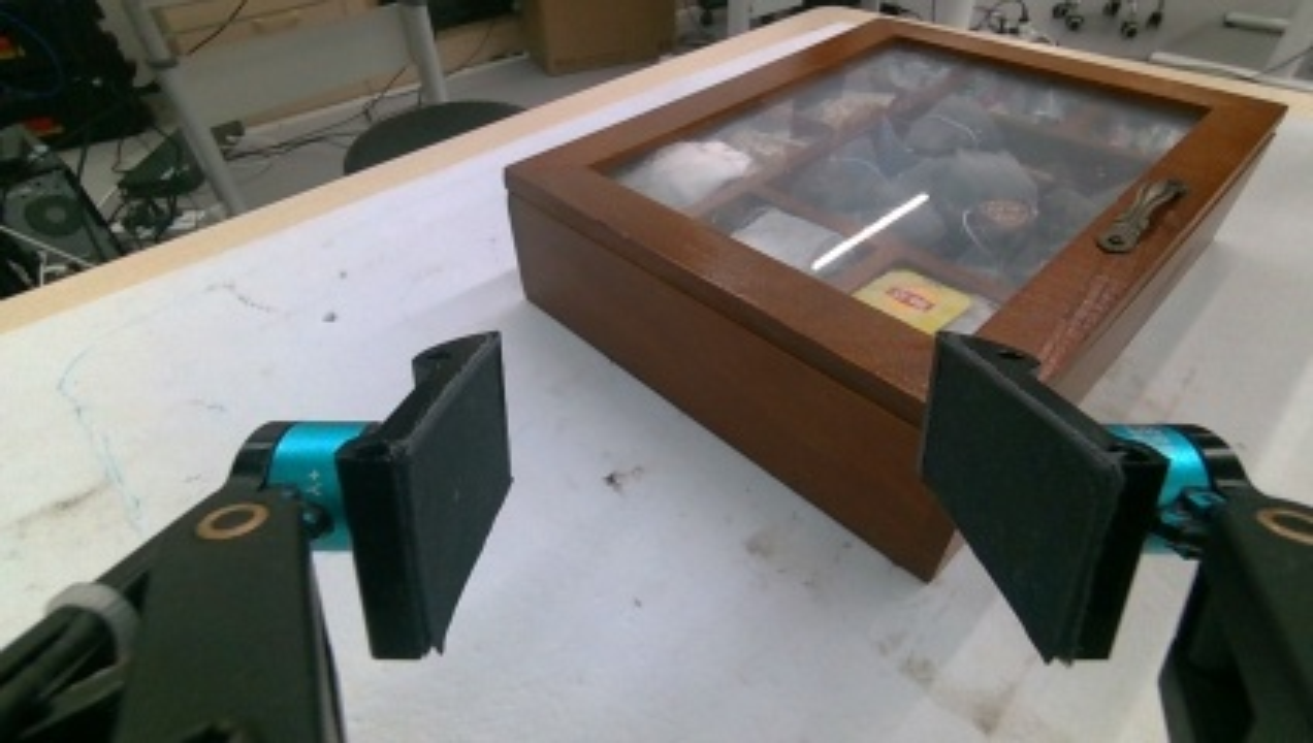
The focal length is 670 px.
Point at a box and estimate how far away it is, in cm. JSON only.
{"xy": [586, 35], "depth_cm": 239.1}
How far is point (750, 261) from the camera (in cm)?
20.1
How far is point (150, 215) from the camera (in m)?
1.67
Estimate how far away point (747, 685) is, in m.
0.17
